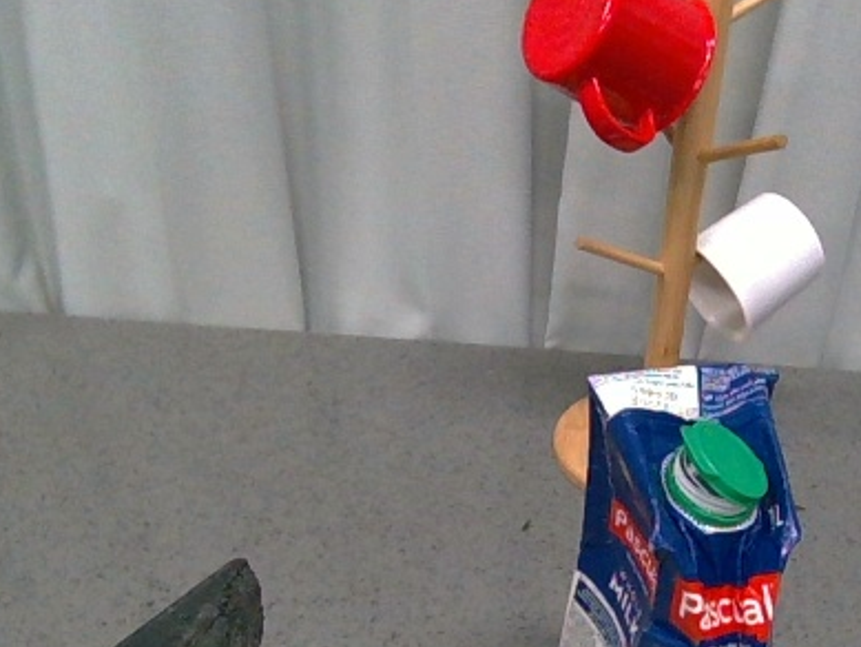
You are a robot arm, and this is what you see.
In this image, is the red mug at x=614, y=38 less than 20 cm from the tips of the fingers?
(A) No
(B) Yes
(A)
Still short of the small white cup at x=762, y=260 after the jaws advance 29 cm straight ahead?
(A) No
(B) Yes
(B)
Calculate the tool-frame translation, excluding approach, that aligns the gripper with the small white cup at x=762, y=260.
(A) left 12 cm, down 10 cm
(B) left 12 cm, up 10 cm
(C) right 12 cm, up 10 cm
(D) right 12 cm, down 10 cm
(D)
